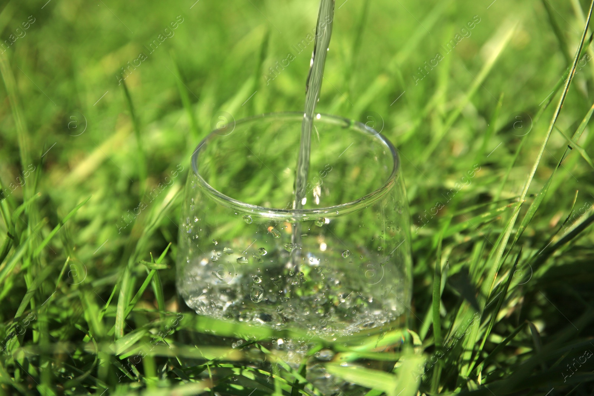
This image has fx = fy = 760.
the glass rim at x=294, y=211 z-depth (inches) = 10
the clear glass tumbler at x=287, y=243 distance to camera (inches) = 11
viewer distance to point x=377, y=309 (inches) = 11
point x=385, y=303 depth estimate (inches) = 11
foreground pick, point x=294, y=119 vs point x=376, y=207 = point x=376, y=207
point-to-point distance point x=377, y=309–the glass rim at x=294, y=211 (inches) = 2
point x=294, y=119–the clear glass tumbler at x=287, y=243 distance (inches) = 2
